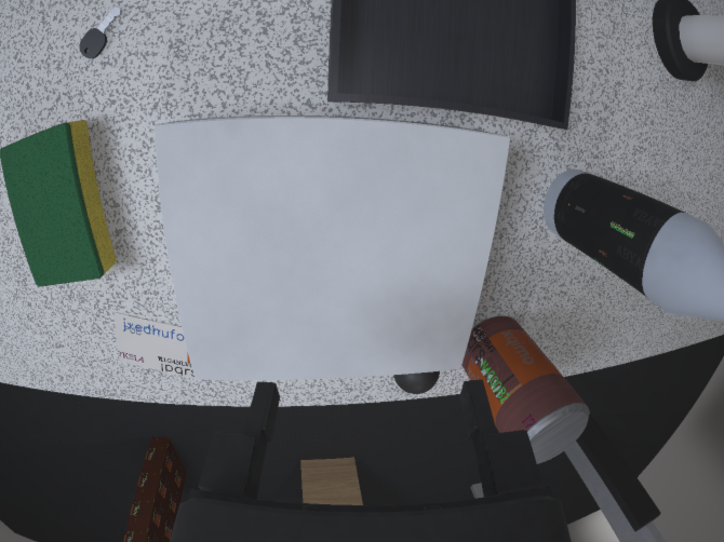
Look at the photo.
Query: Guess how far the card at column 152, row 344 is from the lens.
Result: about 26.3 cm
Query: How much distance lies between the card at column 152, row 344 and the bottle at column 651, row 247, point to point?
Result: about 36.8 cm
Query: Estimate the real-world distance between the box at column 326, row 242 and the point at column 548, row 138.
Result: about 19.2 cm
Query: Is the box at column 326, row 242 more distant from the camera than 30 cm?
Result: no
Query: If I'm looking through this camera, how far away is the key at column 97, row 36?
Result: about 15.4 cm
Query: I want to know how far the point at column 70, row 117 is from the camera.
Result: about 17.5 cm
